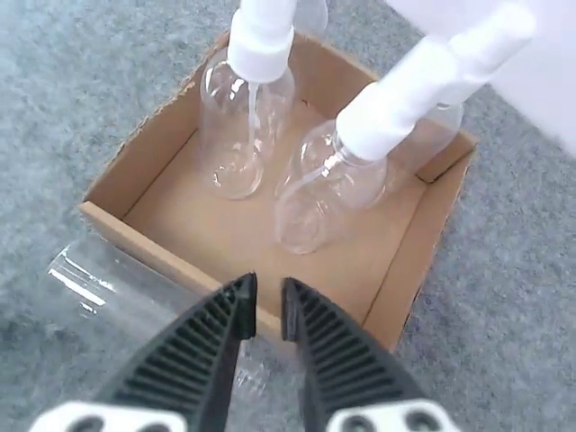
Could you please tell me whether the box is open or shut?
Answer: Open
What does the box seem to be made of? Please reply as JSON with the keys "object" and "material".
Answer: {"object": "box", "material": "cardboard"}
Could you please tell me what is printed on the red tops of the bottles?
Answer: The bottle tops are white rather than red, and no printing is visible on them.
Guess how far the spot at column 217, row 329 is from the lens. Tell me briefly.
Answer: Roughly 103 millimeters from the viewpoint.
